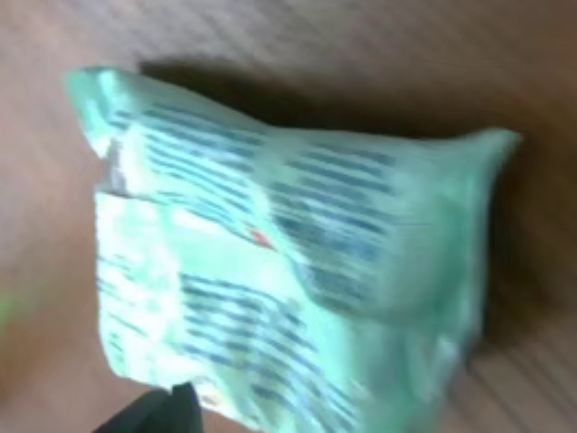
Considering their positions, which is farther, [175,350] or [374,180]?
[175,350]

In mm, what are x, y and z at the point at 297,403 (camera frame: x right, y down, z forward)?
(2, 39, 154)

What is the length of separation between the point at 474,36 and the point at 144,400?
0.08 m

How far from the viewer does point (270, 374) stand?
6.27 inches

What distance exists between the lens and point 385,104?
13.9 centimetres

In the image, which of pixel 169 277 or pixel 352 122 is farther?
pixel 169 277

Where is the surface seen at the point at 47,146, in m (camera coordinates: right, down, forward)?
(-0.075, -0.022, 0.238)

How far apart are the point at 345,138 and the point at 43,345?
204mm

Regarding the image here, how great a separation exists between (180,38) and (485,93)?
0.08 meters

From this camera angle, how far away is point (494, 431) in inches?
5.89

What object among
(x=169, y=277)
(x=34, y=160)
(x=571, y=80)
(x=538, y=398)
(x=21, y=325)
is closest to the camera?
(x=571, y=80)

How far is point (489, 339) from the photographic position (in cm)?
14.1

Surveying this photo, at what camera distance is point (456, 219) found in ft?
0.40

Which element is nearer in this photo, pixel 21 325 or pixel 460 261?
pixel 460 261

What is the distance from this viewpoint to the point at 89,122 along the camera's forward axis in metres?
0.19

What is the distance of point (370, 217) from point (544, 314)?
0.04m

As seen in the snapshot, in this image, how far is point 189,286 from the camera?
0.17 m

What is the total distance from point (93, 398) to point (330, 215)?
0.18 meters

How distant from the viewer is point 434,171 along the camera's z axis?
0.12 m

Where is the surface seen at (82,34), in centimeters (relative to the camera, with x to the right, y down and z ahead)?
(-5.5, -5.0, 20.2)

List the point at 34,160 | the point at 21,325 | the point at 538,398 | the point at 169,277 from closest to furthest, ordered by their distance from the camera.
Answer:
1. the point at 538,398
2. the point at 169,277
3. the point at 34,160
4. the point at 21,325

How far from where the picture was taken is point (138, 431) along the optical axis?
0.09 meters

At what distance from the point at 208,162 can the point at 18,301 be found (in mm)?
176
